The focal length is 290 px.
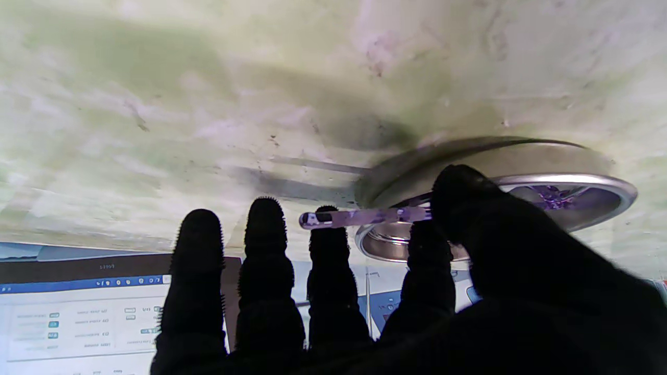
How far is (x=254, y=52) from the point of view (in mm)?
82

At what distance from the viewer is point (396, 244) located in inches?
9.13

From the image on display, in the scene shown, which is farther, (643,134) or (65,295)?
(65,295)

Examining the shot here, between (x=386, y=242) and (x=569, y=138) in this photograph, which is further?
(x=386, y=242)

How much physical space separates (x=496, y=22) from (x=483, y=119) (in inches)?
1.62

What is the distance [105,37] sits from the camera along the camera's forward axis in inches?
3.06

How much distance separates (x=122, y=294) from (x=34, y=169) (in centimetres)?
33.6

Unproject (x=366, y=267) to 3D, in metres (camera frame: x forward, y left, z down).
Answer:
(0.500, -0.061, 0.139)

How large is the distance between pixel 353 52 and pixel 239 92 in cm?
4.1

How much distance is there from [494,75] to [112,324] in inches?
20.51

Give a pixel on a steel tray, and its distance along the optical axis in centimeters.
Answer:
[598, 182], 11.0 centimeters

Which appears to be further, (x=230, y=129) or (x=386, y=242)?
(x=386, y=242)

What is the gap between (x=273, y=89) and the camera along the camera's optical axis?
0.10 metres

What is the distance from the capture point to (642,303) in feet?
0.16

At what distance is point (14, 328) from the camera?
365 millimetres

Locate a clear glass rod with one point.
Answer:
(364, 216)

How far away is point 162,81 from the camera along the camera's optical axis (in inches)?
3.65

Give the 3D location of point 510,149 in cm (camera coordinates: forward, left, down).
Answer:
(11.7, -7.4, -1.6)

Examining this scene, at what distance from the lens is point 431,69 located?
0.09m
